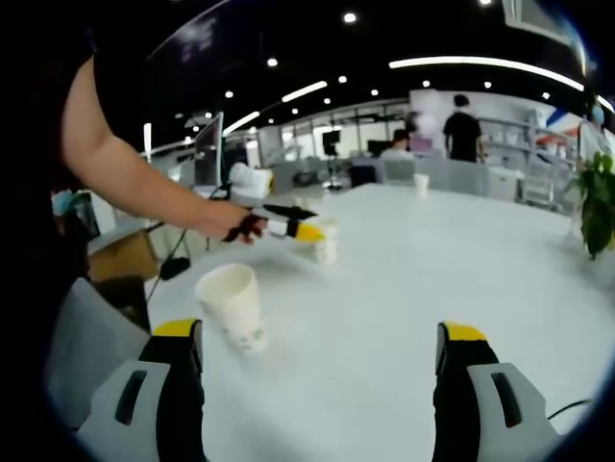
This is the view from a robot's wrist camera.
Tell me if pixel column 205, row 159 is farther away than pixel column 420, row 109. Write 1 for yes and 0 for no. 0
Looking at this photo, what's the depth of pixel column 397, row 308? 0.27 m.
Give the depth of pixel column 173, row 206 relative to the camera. 0.26 m.
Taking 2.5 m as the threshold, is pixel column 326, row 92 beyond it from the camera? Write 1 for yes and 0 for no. 1
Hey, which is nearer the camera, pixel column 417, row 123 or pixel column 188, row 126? Pixel column 417, row 123.
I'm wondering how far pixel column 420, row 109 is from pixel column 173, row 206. 5.23 m.
